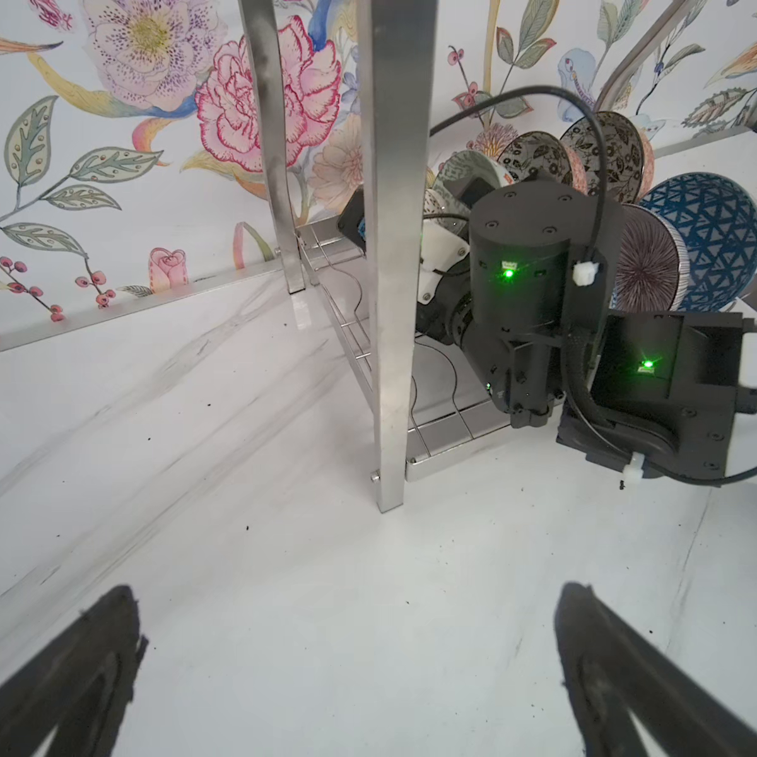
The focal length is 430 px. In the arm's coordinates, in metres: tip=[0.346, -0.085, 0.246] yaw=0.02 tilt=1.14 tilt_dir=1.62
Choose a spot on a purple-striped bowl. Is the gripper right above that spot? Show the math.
Purple-striped bowl: pixel (649, 262)
Spot straight below the gripper: (371, 689)
Error right in the image ≈ 0.253 m
Error up in the image ≈ 0.270 m
Image right, in the arm's axes = (cos(yaw), sin(yaw)) = (cos(0.02), sin(0.02)) = (1.000, 0.020)
Image up, in the arm's axes = (-sin(yaw), cos(yaw)) = (-0.020, 1.000)
Move = error right × image right + error up × image up = 0.253 × (1.000, 0.020) + 0.270 × (-0.020, 1.000) = (0.248, 0.275) m
New position = tip + move = (0.346, -0.085) + (0.248, 0.275) = (0.594, 0.190) m
Length of the move = √(0.248² + 0.275²) = 0.370 m
Lined up (within 0.02 m)? 0.370 ≥ 0.02, so no
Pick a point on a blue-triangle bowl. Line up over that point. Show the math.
Blue-triangle bowl: pixel (698, 241)
Spot straight below the gripper: (371, 689)
Error right in the image ≈ 0.297 m
Error up in the image ≈ 0.282 m
Image right, in the arm's axes = (cos(yaw), sin(yaw)) = (cos(0.02), sin(0.02)) = (1.000, 0.020)
Image up, in the arm's axes = (-sin(yaw), cos(yaw)) = (-0.020, 1.000)
Move = error right × image right + error up × image up = 0.297 × (1.000, 0.020) + 0.282 × (-0.020, 1.000) = (0.291, 0.288) m
New position = tip + move = (0.346, -0.085) + (0.291, 0.288) = (0.637, 0.203) m
Length of the move = √(0.291² + 0.288²) = 0.409 m
Lined up already (within 0.02 m)? 0.409 ≥ 0.02, so no
